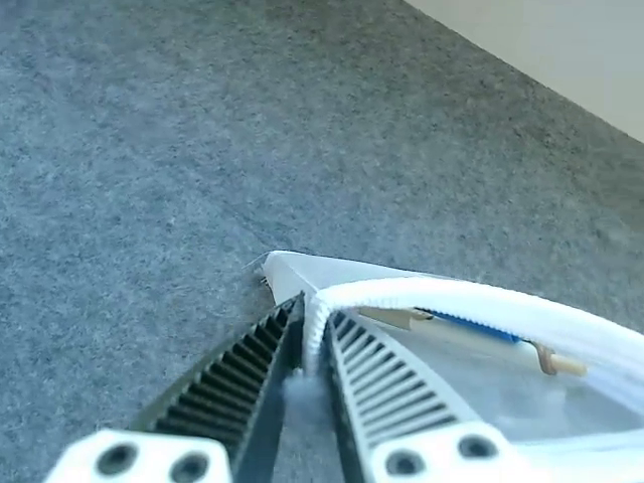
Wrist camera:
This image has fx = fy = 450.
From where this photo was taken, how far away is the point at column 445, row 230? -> Looks like 34.5 centimeters.
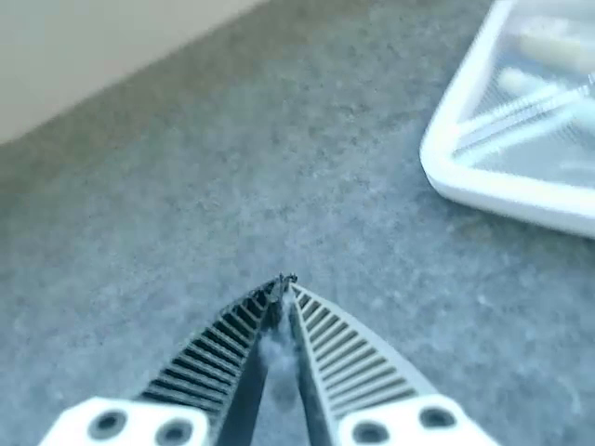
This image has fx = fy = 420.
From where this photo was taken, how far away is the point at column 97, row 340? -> Looks like 23.7 centimeters.
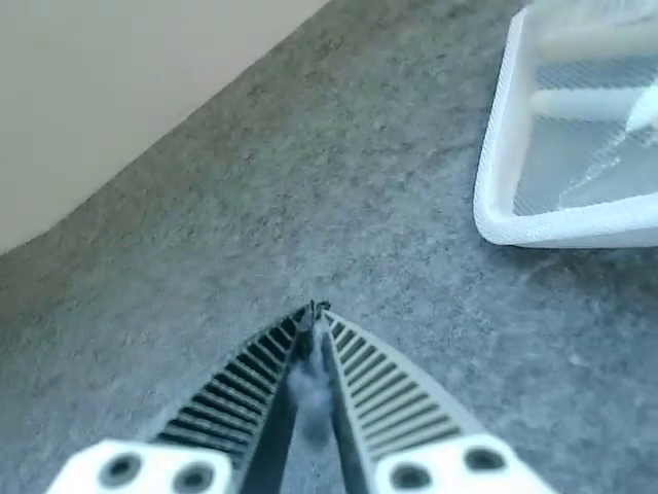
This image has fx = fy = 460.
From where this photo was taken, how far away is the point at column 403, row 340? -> Looks like 19.7 centimeters.
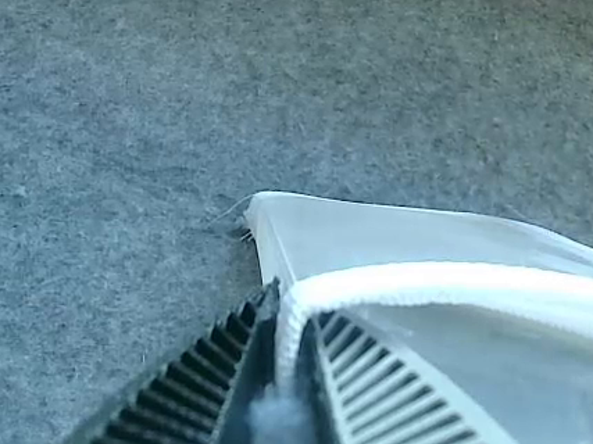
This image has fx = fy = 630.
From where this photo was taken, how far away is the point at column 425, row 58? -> Looks like 35.1 centimeters.
